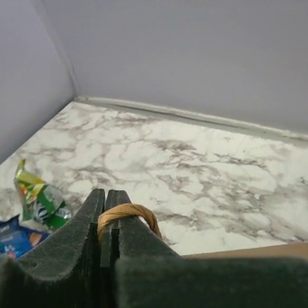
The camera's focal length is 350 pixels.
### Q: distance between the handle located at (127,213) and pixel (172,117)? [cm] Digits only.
72.4

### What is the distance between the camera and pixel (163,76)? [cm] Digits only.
79.9

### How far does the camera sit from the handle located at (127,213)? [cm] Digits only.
11.1

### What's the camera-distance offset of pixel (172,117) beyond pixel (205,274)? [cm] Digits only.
79.2

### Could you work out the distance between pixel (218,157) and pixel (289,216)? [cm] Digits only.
18.1

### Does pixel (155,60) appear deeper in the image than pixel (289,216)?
Yes.

